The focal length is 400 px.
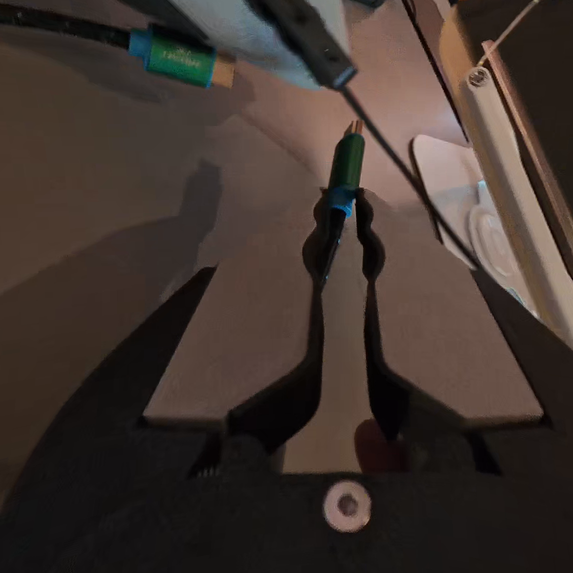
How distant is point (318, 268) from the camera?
4.46 inches

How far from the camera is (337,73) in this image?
0.531ft

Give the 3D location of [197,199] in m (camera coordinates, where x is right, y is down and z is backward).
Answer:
(-0.041, -0.043, -0.196)

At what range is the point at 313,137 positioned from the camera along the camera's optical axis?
25.8cm

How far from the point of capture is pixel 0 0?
0.544 feet

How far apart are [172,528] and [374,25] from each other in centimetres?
43.2

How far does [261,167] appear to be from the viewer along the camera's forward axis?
22.4 cm

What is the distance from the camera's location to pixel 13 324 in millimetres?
146

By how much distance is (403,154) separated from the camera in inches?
12.59

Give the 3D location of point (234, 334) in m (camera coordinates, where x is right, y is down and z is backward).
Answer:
(-0.009, 0.008, -0.082)

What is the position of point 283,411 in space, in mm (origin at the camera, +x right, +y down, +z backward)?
(0, 20, -74)

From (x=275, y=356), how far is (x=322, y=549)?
0.106 feet

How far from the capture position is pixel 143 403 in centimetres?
7.3

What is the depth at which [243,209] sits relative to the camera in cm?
21.0
